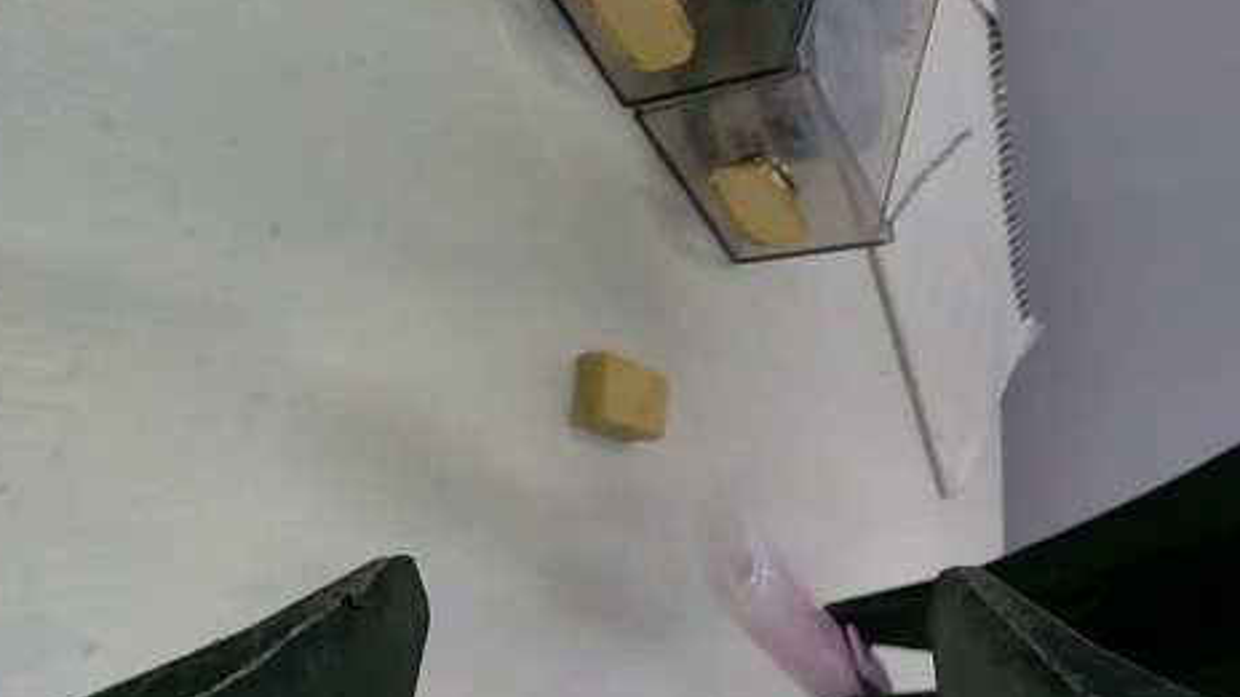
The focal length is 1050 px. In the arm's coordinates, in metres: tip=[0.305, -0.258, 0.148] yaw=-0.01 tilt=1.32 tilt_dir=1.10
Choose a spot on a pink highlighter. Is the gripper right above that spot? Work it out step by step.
Pink highlighter: at (821, 655)
Going straight down, the gripper lands at: (156, 598)
Gap right in the picture: about 0.113 m
Gap up in the picture: about -0.011 m
Picture right, in the arm's axes = (cos(yaw), sin(yaw)) = (cos(-0.01), sin(-0.01)) = (1.000, -0.010)
Picture up, in the arm's axes = (-sin(yaw), cos(yaw)) = (0.010, 1.000)
Move = gap right * picture right + gap up * picture up = 0.113 * (1.000, -0.010) + (-0.011) * (0.010, 1.000) = (0.113, -0.012) m
Target = tip + move = (0.305, -0.258) + (0.113, -0.012) = (0.418, -0.270) m
Length of the move = sqrt(0.113^2 + (-0.012)^2) = 0.114 m
Lined up (within 0.02 m)? 0.114 >= 0.02, so no
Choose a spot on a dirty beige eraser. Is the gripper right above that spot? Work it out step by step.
Dirty beige eraser: at (618, 391)
Going straight down, the gripper lands at: (156, 598)
Gap right in the picture: about 0.132 m
Gap up in the picture: about 0.069 m
Picture right, in the arm's axes = (cos(yaw), sin(yaw)) = (cos(-0.01), sin(-0.01)) = (1.000, -0.010)
Picture up, in the arm's axes = (-sin(yaw), cos(yaw)) = (0.010, 1.000)
Move = gap right * picture right + gap up * picture up = 0.132 * (1.000, -0.010) + 0.069 * (0.010, 1.000) = (0.133, 0.068) m
Target = tip + move = (0.305, -0.258) + (0.133, 0.068) = (0.438, -0.190) m
Length of the move = sqrt(0.133^2 + 0.068^2) = 0.149 m
Lined up (within 0.02 m)? 0.149 >= 0.02, so no
